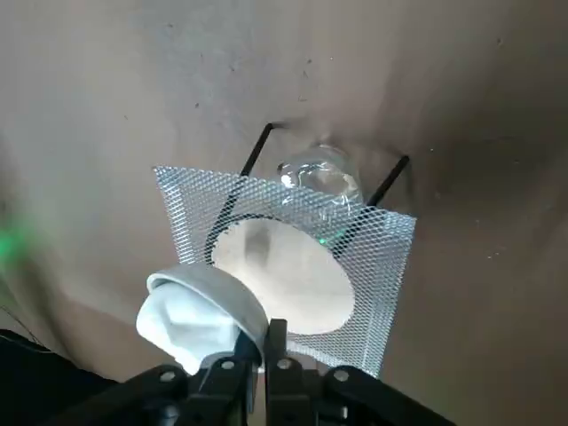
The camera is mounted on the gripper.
Operator: In three-dimensional space, how far apart are the crucible at (202, 307) and pixel (270, 43)? [inches]
Robot: approximately 7.6 inches
Operator: Any idea how far pixel (96, 281) is from pixel (150, 129)? [inches]
Robot: approximately 13.3 inches
Operator: Pixel (150, 129) is it farther from camera than the crucible at (202, 307)?
Robot: yes
Operator: Estimate the camera's range to pixel (412, 284). [inches]
Robot: approximately 12.6 inches
Operator: Please tell me the depth of pixel (212, 277) as seen from the camera. [inches]
Robot: approximately 5.7 inches
Operator: Give me the range from the camera to pixel (96, 281). [inches]
Robot: approximately 21.6 inches
Operator: For pixel (270, 43) and pixel (366, 307), whose distance to the camera is larger?
Robot: pixel (270, 43)
